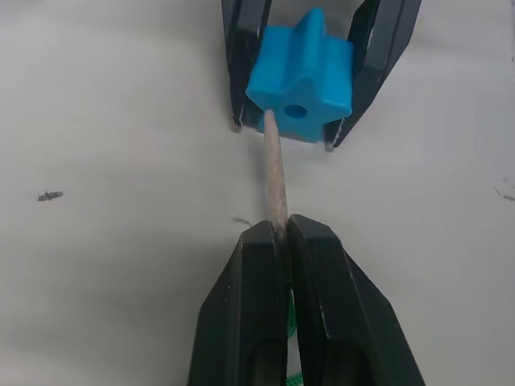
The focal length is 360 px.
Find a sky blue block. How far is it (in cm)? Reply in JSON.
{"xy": [304, 77], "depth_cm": 10.1}
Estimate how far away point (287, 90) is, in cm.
10.6
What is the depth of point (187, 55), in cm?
13.9
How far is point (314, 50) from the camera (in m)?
0.105
